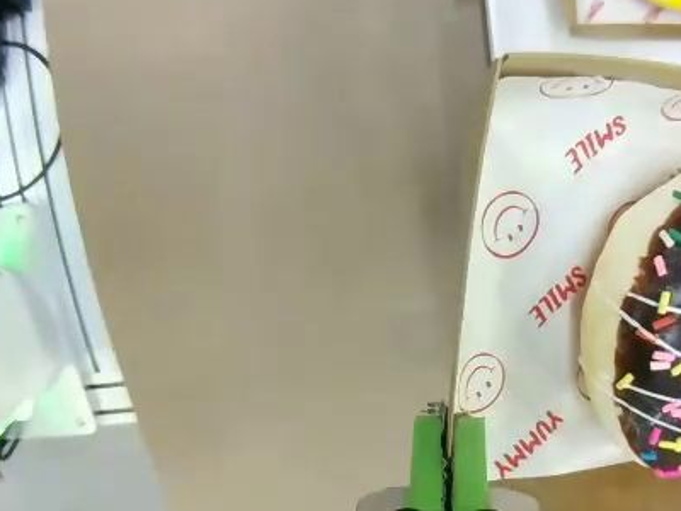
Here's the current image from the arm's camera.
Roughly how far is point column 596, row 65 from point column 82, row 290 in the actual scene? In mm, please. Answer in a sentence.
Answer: The distance of point column 596, row 65 from point column 82, row 290 is about 519 mm.
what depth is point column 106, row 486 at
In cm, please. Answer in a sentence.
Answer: From where the picture was taken, point column 106, row 486 is about 146.5 cm away.
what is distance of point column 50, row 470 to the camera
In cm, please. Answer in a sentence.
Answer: Point column 50, row 470 sits 145.7 cm from the camera.
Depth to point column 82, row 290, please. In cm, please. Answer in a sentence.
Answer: In camera coordinates, point column 82, row 290 has a depth of 55.2 cm.
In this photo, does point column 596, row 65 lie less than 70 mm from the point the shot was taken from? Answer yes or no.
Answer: no
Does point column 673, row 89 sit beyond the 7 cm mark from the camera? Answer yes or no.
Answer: yes
